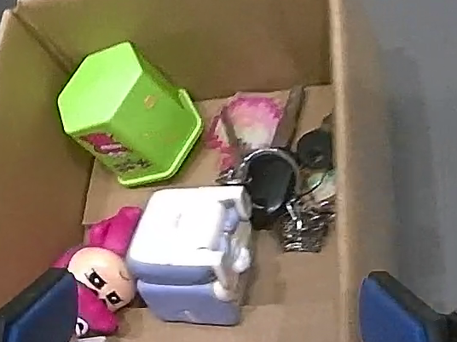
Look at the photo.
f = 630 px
**Find the pale blue toy in the camera frame (x right, y down, z forward) and report its coordinates in mm.**
(-8, 47, 238)

